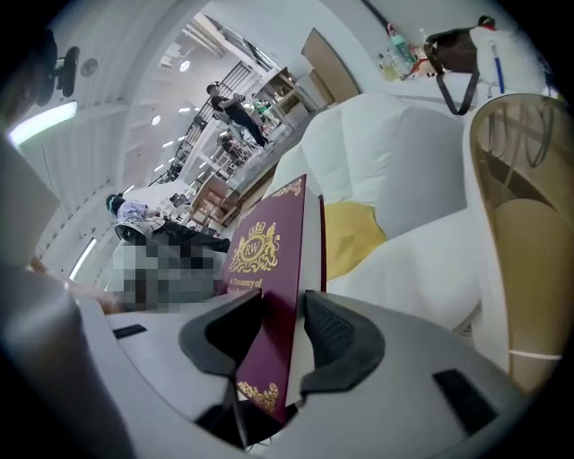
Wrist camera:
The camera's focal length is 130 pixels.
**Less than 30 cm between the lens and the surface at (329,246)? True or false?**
false

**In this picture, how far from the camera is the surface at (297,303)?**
9.5 cm

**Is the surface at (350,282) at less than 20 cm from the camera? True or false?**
false

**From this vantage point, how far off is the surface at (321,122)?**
46.4 cm

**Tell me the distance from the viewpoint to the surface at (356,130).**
35.5 cm

